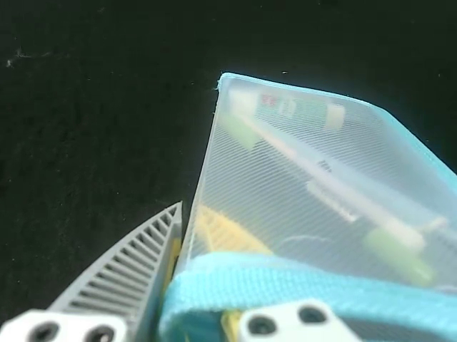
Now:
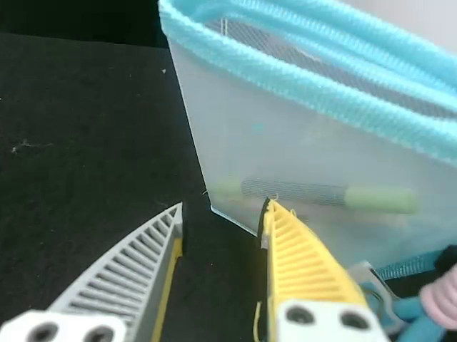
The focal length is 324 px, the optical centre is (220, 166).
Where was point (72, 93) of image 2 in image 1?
out of view
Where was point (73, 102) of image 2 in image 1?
out of view
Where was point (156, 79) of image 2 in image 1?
out of view
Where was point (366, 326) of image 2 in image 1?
on the gripper
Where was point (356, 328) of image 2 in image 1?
on the gripper
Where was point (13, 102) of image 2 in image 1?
out of view
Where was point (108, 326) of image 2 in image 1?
on the gripper
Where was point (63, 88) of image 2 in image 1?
out of view
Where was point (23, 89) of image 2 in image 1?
out of view
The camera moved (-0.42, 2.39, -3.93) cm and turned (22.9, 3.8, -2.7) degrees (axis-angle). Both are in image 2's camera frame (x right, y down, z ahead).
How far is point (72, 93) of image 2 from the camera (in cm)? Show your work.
In image 1: out of view, so can't triangulate
Depth by eye ≈ 40.2 cm
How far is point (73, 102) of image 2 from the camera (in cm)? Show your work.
In image 1: out of view, so can't triangulate
Depth by eye ≈ 39.1 cm
